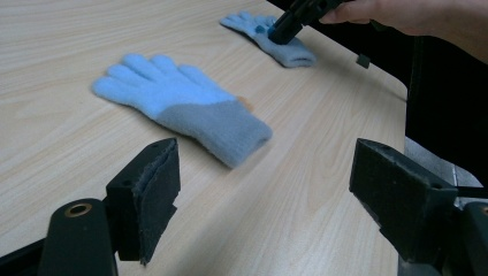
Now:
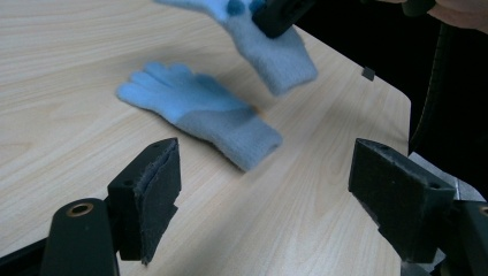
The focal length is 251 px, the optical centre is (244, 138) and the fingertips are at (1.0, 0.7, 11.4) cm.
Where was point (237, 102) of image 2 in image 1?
[224, 95]
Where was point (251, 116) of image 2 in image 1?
[238, 109]
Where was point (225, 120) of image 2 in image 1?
[209, 113]
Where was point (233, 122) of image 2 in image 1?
[218, 116]
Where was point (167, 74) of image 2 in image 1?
[148, 66]
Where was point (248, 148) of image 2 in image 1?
[233, 143]
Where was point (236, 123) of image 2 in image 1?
[222, 117]
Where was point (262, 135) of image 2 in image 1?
[250, 128]
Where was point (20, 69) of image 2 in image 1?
out of view
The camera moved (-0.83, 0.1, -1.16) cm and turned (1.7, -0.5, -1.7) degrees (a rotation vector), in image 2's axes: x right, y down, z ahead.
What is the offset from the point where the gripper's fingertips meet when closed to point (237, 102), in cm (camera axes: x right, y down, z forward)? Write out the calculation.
Same point in image 1: (224, 95)
Lens distortion: small
Corrected for the turn = (224, 95) rotated by (-1.7, 0.5, 1.7) degrees = (227, 102)
Shift in x = 227 − 237 = -10 px
Pixels from centre = 227 − 244 = -17 px
Depth = (focal length × move right − pixels from centre × move ahead) ÷ shift = (251 × (-0.83) − (-17) × (-1.16)) ÷ (-10) = (-208.33 − 19.72) ÷ (-10) = -228.05 ÷ (-10) = 22.8 cm
Right of the camera = (x − centre x) × depth ÷ focal length = (237 − 244) × 22.8 ÷ 251 = -0.6 cm
Down from the camera = (y − centre y) × depth ÷ focal length = (102 − 138) × 22.8 ÷ 251 = -3.3 cm
Offset = (right, down, depth) − fingertips = (-0.6, -3.3, 22.8) − (1.0, 0.7, 11.4) = (-1.6, -4.0, 11.4) cm
Between the fingers? no
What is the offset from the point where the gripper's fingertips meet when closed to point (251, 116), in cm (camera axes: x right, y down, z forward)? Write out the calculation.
Same point in image 1: (238, 109)
Lens distortion: small
Corrected for the turn = (238, 109) rotated by (-1.7, 0.5, 1.7) degrees = (241, 116)
Shift in x = 241 − 251 = -10 px
Pixels from centre = 241 − 244 = -3 px
Depth = (focal length × move right − pixels from centre × move ahead) ÷ shift = (251 × (-0.83) − (-3) × (-1.16)) ÷ (-10) = (-208.33 − 3.48) ÷ (-10) = -211.81 ÷ (-10) = 21.2 cm
Right of the camera = (x − centre x) × depth ÷ focal length = (251 − 244) × 21.2 ÷ 251 = 0.6 cm
Down from the camera = (y − centre y) × depth ÷ focal length = (116 − 138) × 21.2 ÷ 251 = -1.9 cm
Offset = (right, down, depth) − fingertips = (0.6, -1.9, 21.2) − (1.0, 0.7, 11.4) = (-0.4, -2.6, 9.8) cm
Between the fingers? no
